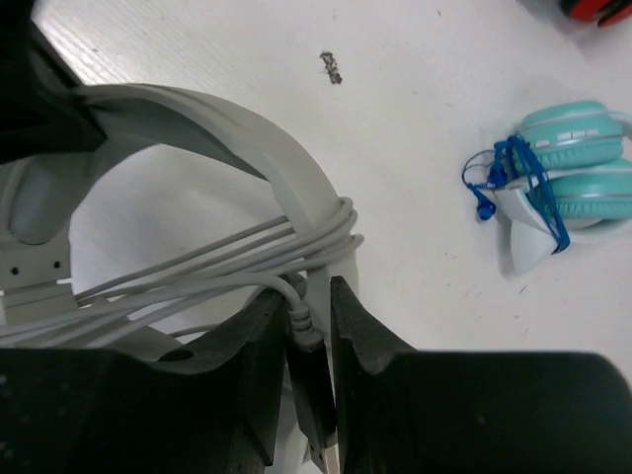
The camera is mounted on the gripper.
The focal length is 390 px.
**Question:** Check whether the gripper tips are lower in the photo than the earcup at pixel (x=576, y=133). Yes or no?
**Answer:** Yes

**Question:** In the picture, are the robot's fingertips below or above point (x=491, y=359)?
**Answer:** Above

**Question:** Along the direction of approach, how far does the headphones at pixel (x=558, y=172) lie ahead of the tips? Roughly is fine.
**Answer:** About 17cm

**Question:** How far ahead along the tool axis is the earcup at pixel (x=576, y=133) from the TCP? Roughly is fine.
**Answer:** About 18cm

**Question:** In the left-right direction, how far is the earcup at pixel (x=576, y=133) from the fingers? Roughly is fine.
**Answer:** 21cm to the right

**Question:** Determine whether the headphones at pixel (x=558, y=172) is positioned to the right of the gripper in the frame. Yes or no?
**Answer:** Yes

